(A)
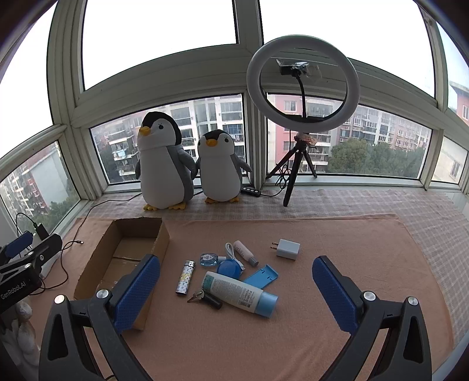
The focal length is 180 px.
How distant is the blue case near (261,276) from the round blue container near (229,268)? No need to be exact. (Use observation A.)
About 7 cm.
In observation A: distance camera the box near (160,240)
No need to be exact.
Roughly 37 cm from the viewpoint.
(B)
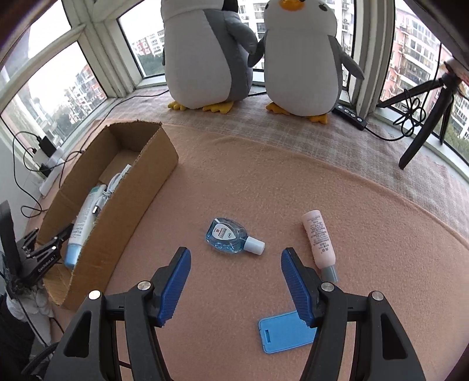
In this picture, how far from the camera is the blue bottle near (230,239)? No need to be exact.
I'd estimate 16 cm.
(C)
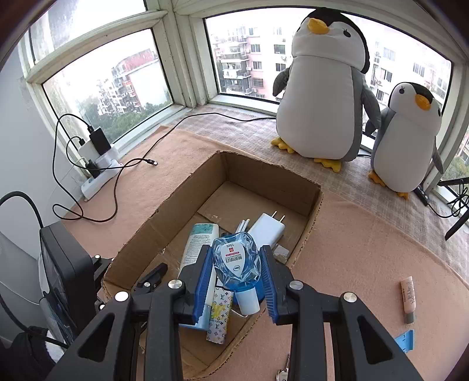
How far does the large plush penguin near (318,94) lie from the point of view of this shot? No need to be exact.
Looks like 23 cm.
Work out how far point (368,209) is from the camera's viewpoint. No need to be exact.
The camera is 25 cm from point (368,209).
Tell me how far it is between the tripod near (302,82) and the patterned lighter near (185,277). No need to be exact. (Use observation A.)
About 54 cm apart.
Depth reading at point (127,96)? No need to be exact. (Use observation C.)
Approximately 40 cm.
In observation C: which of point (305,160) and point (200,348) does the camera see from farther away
It's point (305,160).
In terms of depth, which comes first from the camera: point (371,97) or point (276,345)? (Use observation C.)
Point (276,345), I think.
